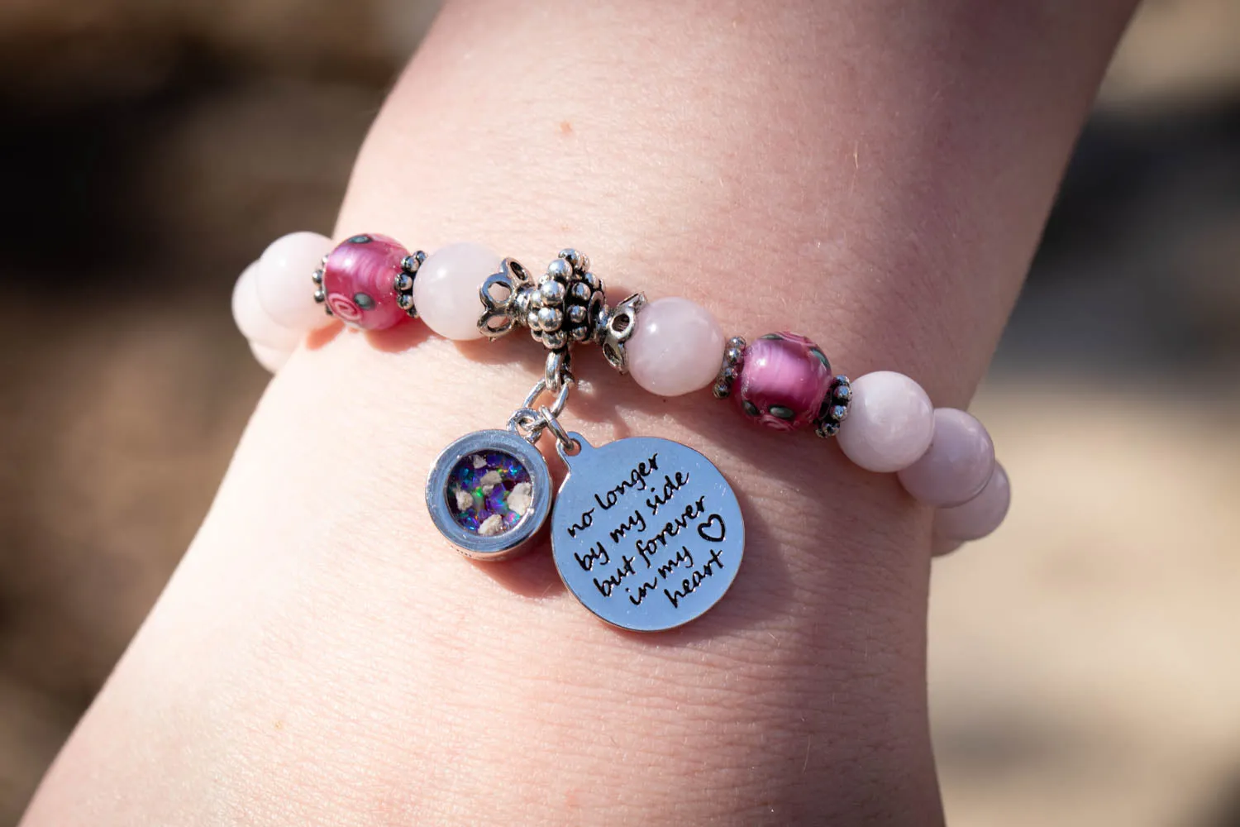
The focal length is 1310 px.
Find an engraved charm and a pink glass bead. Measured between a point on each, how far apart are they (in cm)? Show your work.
Engraved charm: at (645, 532), depth ≈ 13.4 cm
Pink glass bead: at (783, 381), depth ≈ 12.9 cm
Difference in the image plane ≈ 2.0 cm
Depth difference = 13.4 − 12.9 = 0.5 cm
Distance = √(difference in the image plane² + depth difference²) = √(2.0² + 0.5²) = 2.1 cm
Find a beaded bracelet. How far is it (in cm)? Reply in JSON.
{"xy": [617, 487], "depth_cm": 13.2}
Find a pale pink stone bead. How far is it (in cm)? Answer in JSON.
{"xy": [293, 280], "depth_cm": 15.1}
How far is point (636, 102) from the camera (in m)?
0.137
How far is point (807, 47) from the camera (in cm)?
14.0
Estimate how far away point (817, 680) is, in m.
0.131
